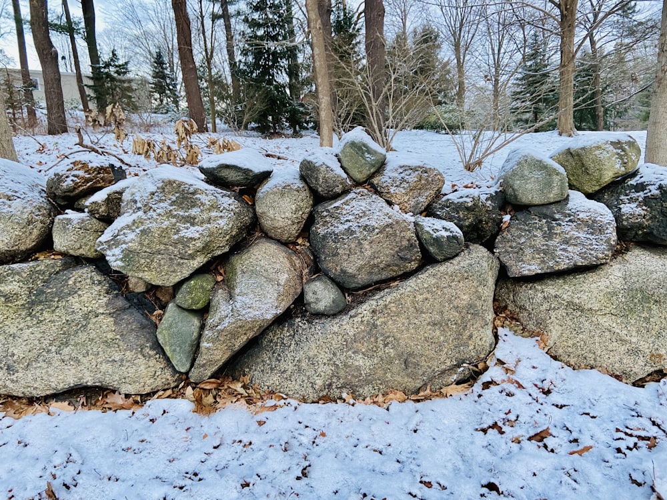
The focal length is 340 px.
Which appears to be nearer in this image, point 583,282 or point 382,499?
point 382,499

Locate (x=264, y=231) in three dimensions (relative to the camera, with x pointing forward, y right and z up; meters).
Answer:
(2.89, -0.59, 0.16)

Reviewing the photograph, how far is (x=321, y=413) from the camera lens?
236 cm

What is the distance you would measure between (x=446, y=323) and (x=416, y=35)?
790 centimetres

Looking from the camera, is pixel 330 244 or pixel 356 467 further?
pixel 330 244

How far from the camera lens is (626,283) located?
2.65 metres

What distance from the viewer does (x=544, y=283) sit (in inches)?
110

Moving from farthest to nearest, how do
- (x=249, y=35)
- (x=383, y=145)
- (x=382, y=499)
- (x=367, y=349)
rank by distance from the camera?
(x=249, y=35), (x=383, y=145), (x=367, y=349), (x=382, y=499)

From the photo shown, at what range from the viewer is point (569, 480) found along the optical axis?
178 cm

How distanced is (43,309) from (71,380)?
0.58 meters

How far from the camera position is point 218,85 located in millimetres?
12039

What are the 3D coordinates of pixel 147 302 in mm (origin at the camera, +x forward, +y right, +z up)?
(2746, -1518, -428)

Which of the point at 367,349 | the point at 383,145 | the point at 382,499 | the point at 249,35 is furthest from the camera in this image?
the point at 249,35

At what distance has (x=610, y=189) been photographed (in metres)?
2.92

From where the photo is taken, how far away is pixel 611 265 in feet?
8.98

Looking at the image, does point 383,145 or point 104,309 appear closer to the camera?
point 104,309

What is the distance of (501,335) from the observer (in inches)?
110

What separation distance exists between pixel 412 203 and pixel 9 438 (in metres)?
3.28

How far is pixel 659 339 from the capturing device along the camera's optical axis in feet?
8.37

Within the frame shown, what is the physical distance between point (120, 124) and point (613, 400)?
18.5ft

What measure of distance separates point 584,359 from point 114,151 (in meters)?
7.65

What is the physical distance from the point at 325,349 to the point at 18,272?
2.43 meters

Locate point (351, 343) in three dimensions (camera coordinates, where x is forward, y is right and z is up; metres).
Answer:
(2.53, 0.13, -0.70)
